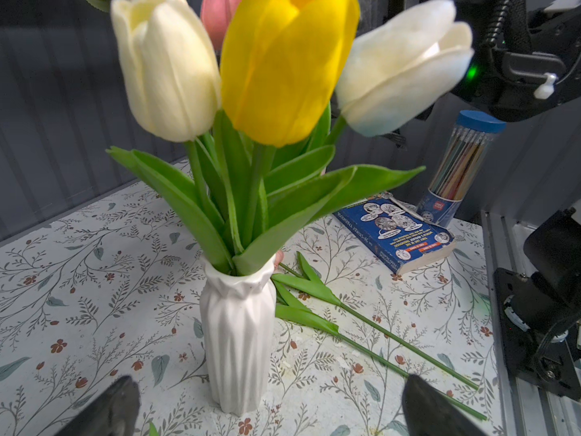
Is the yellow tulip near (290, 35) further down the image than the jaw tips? No
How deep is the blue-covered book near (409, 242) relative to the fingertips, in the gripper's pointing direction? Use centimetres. 35.0
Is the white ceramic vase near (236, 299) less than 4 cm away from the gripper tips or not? No
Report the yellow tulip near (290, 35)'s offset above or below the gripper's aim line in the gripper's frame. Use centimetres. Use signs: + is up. 9.8
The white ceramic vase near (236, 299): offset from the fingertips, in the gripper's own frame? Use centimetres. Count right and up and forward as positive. [-2.1, -3.1, 8.3]
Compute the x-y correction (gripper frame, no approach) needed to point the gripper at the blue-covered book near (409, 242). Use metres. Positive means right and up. [0.244, -0.135]
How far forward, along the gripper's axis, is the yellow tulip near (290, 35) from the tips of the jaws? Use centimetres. 1.1
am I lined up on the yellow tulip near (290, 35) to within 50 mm No
